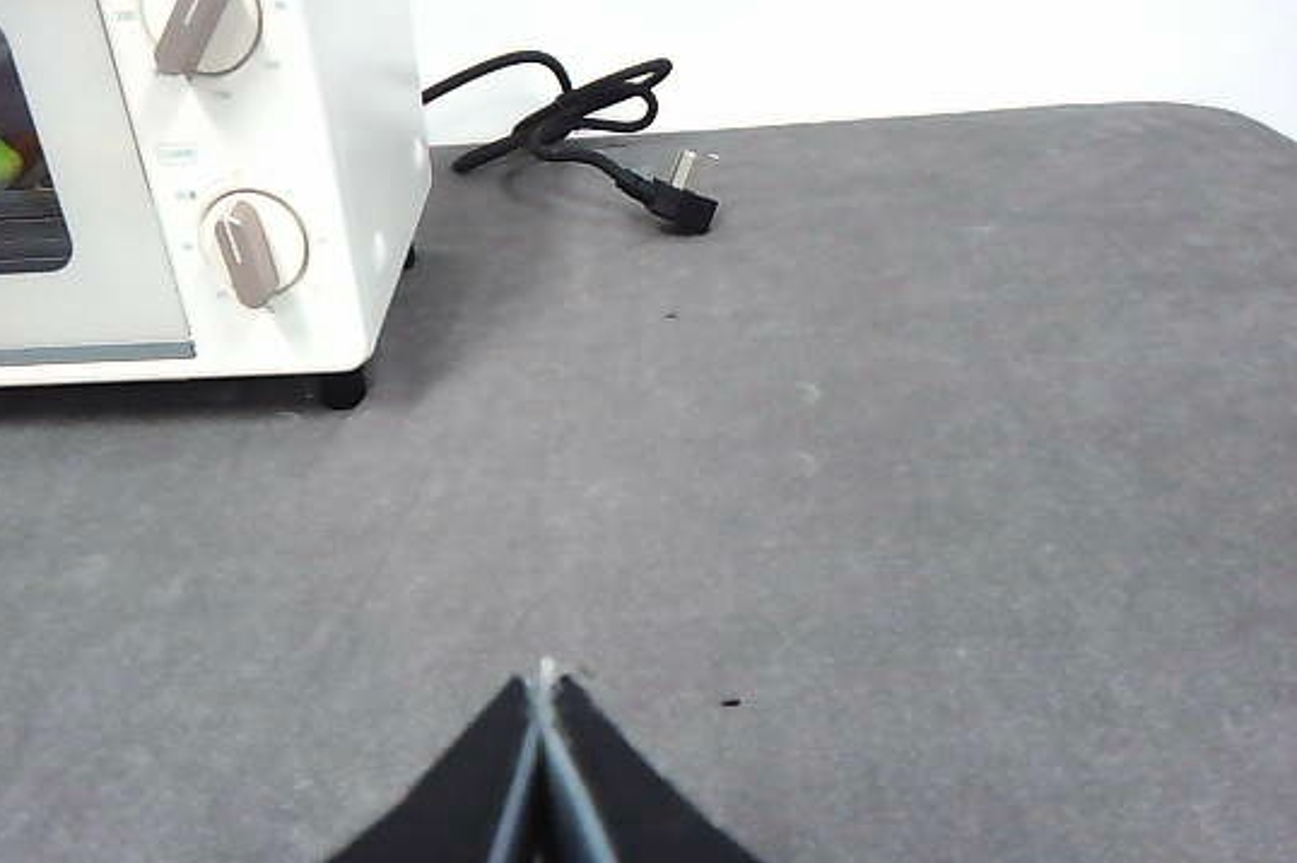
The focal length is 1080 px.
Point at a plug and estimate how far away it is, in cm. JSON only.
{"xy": [673, 201], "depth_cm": 56.5}
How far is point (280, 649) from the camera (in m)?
0.32
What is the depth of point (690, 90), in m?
0.71
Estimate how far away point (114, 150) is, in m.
0.36
